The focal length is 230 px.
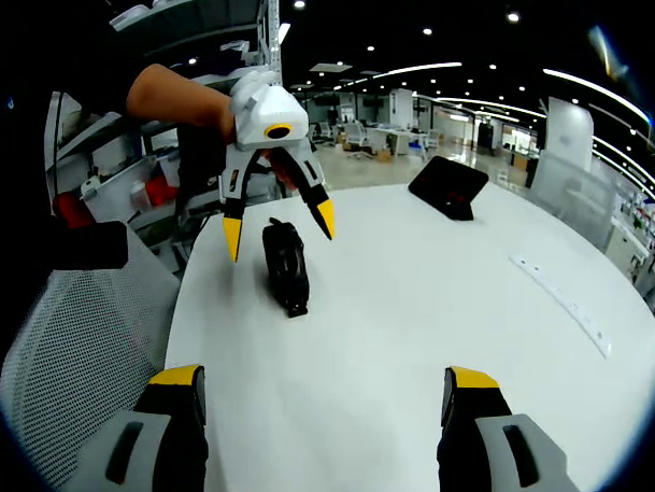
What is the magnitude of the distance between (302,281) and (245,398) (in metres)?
0.15

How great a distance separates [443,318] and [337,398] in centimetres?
15.5

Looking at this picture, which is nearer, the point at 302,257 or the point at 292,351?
the point at 292,351

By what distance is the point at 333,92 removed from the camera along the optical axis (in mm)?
5028

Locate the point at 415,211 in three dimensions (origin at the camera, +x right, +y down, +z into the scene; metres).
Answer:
(0.201, -0.080, 0.490)

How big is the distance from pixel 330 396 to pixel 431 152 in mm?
5145

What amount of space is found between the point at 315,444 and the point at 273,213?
46.2 cm

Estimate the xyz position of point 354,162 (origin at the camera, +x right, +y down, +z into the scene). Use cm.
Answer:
(49.1, -153.3, 394.5)

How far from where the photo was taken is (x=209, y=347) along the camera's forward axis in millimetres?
218

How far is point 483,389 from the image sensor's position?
0.07 meters

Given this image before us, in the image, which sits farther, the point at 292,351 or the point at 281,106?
the point at 292,351

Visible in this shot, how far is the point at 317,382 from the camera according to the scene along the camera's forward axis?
185 millimetres

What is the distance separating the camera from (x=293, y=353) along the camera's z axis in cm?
21.3

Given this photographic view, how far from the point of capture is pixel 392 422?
14.5cm

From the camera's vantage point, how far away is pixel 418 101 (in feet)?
15.42

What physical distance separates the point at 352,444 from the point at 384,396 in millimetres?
54

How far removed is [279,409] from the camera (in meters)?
0.16

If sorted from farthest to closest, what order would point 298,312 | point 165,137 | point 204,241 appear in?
point 165,137 → point 204,241 → point 298,312

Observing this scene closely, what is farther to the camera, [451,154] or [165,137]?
[451,154]

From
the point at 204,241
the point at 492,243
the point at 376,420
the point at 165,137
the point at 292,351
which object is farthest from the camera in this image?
the point at 165,137

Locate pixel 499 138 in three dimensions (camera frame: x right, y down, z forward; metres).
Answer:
(4.422, -2.832, 4.137)

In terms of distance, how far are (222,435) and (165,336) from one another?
0.592 ft

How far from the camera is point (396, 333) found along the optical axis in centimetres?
22.8
